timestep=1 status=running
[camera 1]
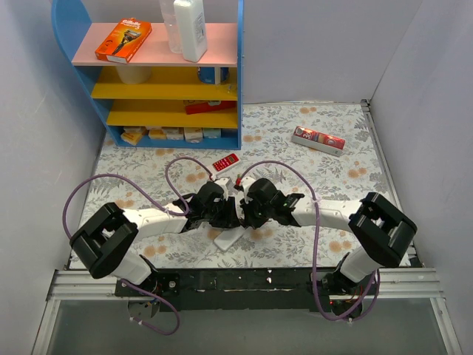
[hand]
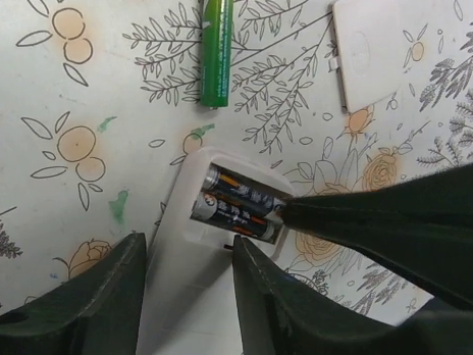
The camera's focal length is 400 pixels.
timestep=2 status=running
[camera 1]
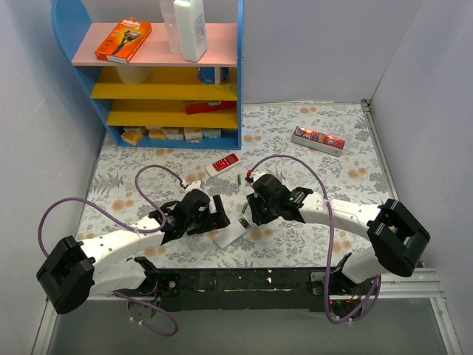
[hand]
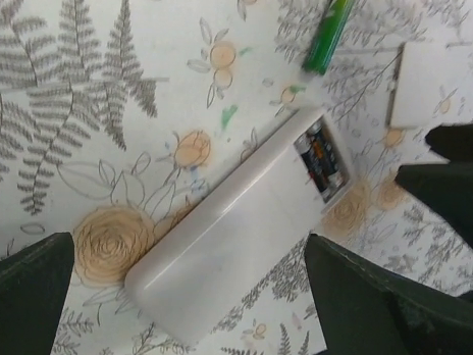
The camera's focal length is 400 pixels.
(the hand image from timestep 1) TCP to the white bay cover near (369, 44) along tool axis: 83 millimetres.
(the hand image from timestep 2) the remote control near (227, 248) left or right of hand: Right.
